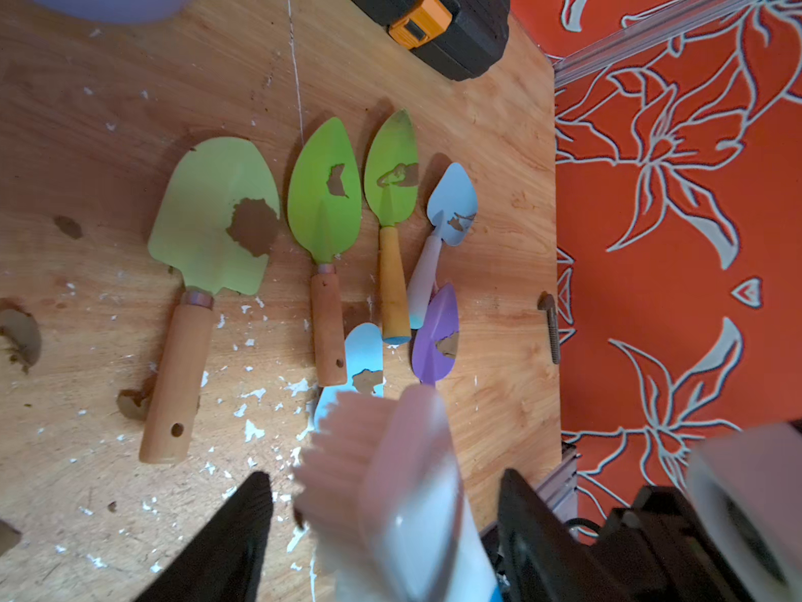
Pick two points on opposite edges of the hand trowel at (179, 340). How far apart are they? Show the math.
Physical size ~ 19.2 cm
Edge pixels: (141, 461), (243, 140)
Size in the image = sqrt((243 - 141)**2 + (461 - 140)**2) = 337 px
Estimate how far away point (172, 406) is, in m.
0.180
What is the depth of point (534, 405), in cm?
56.1
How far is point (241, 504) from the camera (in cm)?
7.9
